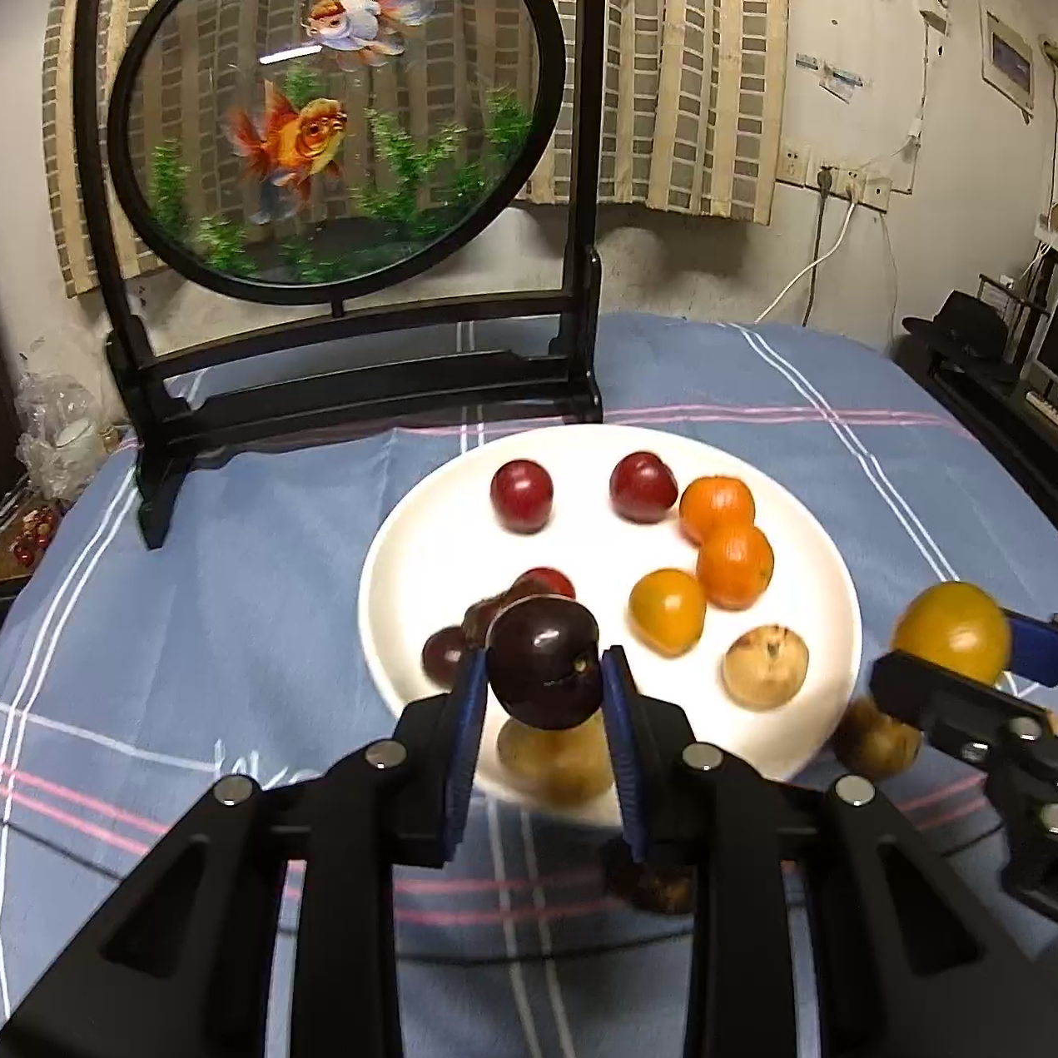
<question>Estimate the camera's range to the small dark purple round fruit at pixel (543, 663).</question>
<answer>10.9 centimeters</answer>
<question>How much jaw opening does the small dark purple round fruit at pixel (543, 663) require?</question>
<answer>2.6 centimeters</answer>
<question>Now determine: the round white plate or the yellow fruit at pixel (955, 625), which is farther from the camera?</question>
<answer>the round white plate</answer>
